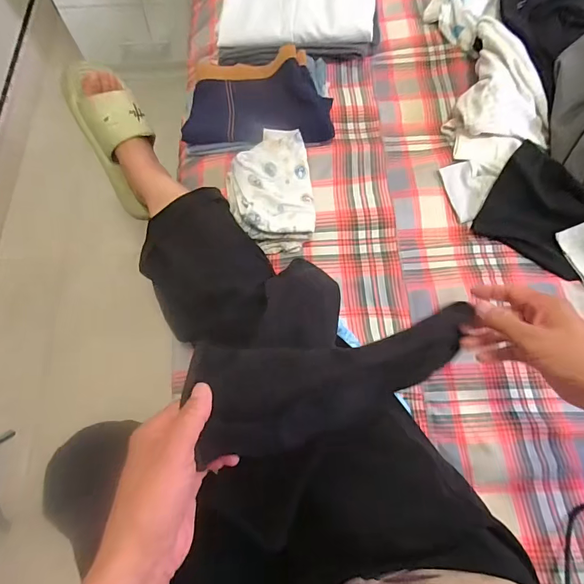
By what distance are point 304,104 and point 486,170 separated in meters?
0.289

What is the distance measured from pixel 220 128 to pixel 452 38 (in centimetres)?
43.7

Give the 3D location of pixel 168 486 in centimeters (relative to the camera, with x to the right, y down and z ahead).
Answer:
(-7.7, 12.1, 23.7)

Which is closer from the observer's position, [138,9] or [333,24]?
[333,24]

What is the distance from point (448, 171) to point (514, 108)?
0.136 m

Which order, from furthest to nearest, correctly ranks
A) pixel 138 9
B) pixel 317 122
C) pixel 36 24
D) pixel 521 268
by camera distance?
pixel 36 24 > pixel 138 9 > pixel 317 122 > pixel 521 268

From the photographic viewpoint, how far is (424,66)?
66.1 centimetres

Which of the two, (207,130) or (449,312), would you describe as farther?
(207,130)

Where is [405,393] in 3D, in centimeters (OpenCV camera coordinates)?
(14.1, 12.6, 47.0)

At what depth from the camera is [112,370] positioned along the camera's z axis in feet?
3.455

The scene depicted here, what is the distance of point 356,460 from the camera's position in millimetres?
358

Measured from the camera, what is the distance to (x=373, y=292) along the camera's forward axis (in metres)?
0.514

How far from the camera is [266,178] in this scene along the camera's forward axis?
0.549 m

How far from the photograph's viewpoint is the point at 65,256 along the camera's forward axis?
43.68 inches

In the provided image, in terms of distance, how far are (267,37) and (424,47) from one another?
10.94 inches

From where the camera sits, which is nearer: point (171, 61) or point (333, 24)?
point (333, 24)

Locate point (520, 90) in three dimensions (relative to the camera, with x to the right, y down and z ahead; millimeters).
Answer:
(340, -300, 565)

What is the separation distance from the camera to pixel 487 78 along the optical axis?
556 millimetres

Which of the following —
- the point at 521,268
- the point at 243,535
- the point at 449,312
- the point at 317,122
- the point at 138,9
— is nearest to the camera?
the point at 243,535

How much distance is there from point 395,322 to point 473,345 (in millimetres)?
125

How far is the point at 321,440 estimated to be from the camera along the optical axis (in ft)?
1.180

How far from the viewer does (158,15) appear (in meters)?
1.096

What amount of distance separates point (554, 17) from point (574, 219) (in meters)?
0.411
